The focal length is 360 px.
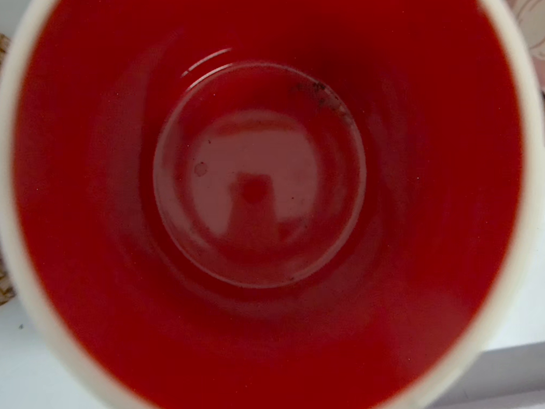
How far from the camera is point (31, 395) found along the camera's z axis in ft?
0.467

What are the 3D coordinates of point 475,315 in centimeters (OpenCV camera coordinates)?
(3.1, 1.5, 5.9)

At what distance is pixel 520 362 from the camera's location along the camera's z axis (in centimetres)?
15.0

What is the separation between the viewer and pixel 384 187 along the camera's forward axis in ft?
0.366

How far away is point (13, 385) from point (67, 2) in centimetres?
14.2

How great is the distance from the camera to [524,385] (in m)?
0.150

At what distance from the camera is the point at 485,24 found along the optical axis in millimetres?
58

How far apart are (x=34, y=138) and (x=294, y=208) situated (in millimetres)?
88

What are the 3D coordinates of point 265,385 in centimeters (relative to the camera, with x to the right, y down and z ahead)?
(-0.1, 3.0, 7.1)

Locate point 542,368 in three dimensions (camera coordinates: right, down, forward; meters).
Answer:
(0.104, 0.058, 0.151)

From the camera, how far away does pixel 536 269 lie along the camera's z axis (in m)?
0.149

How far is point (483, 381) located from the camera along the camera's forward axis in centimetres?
14.9

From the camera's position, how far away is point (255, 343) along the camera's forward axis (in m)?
0.090

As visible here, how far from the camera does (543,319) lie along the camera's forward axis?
0.492 ft

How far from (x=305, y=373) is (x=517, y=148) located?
5.3 centimetres
